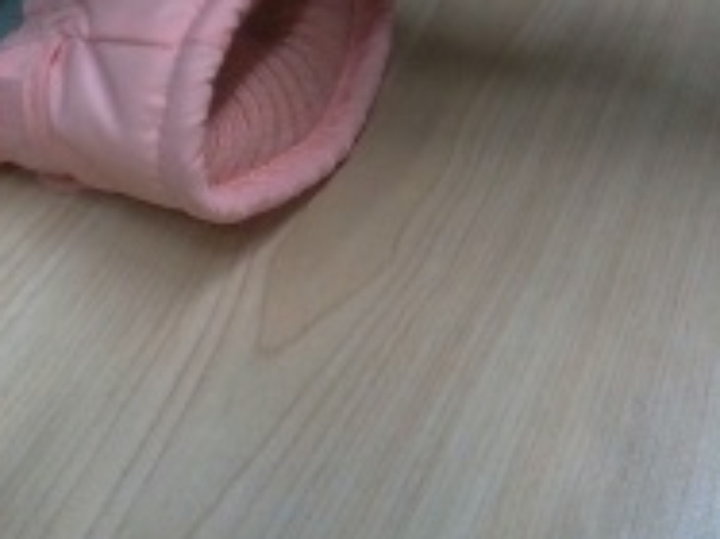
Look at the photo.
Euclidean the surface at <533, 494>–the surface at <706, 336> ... 2 in.
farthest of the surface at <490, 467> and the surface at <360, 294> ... The surface at <360, 294>.
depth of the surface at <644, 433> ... 6 in.
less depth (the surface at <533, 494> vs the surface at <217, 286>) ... The surface at <533, 494>.
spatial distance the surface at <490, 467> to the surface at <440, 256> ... 2 in.
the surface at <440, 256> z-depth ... 7 in.
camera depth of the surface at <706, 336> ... 6 in.
